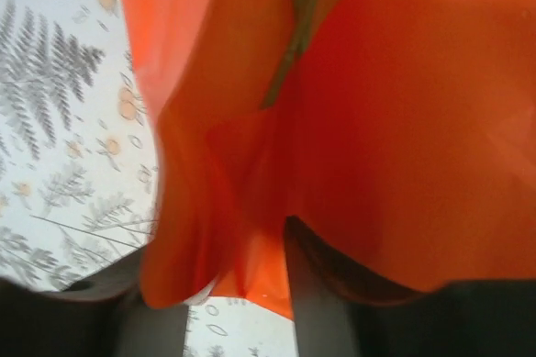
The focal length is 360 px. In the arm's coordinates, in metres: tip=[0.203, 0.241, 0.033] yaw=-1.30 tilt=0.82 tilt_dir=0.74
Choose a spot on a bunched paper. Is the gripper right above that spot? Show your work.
Bunched paper: at (215, 205)
Going straight down, the gripper lands at: (239, 222)
Offset right in the picture ≈ -0.004 m
Offset up in the picture ≈ 0.009 m
Picture right, in the arm's axes = (cos(yaw), sin(yaw)) = (cos(-1.30), sin(-1.30)) = (0.267, -0.964)
Picture up, in the arm's axes = (-sin(yaw), cos(yaw)) = (0.964, 0.267)
Move = offset right × picture right + offset up × picture up = -0.004 × (0.267, -0.964) + 0.009 × (0.964, 0.267) = (0.008, 0.006) m
Target = tip + move = (0.203, 0.241) + (0.008, 0.006) = (0.211, 0.247) m
Length of the move = √(0.008² + 0.006²) = 0.010 m
Lined up (within 0.02 m)? 0.010 < 0.02, so yes
